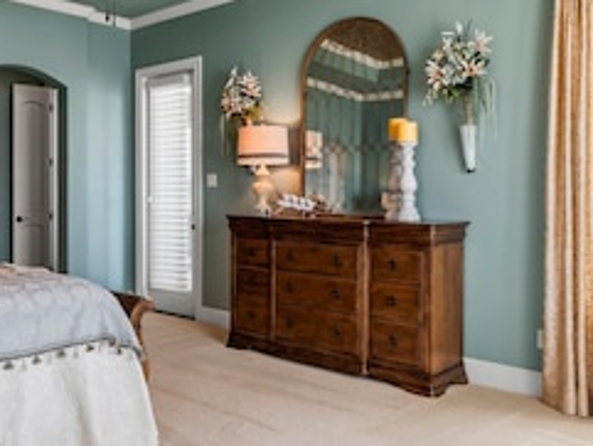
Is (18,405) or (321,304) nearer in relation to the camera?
(18,405)

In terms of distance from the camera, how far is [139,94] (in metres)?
6.59

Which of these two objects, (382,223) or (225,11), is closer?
(382,223)

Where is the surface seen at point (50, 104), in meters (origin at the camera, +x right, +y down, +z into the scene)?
(-2.51, -1.21, 6.70)

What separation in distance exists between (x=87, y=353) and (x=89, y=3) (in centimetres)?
414

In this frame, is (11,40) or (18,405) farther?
(11,40)

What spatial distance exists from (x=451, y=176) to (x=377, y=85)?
2.77ft

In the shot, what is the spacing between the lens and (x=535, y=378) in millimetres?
4330

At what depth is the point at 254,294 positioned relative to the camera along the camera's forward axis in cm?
512

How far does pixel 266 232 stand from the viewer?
498 cm

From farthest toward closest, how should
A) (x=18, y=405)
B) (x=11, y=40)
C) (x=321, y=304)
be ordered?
(x=11, y=40) → (x=321, y=304) → (x=18, y=405)

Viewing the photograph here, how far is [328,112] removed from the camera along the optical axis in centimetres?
521

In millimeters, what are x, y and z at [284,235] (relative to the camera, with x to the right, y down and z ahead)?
(-106, 71, 4880)

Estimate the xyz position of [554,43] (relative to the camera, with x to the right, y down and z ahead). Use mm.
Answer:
(1427, -1022, 3980)

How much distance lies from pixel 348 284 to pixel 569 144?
5.10 feet

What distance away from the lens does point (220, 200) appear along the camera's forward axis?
19.8 feet

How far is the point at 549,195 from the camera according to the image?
13.3ft

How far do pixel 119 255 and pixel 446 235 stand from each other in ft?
11.8

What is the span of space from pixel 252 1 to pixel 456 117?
2.11 metres

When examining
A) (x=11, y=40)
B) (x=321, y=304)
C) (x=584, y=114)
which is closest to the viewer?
(x=584, y=114)

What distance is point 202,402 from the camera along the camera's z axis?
3966mm

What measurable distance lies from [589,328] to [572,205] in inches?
26.2

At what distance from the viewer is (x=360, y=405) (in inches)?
159
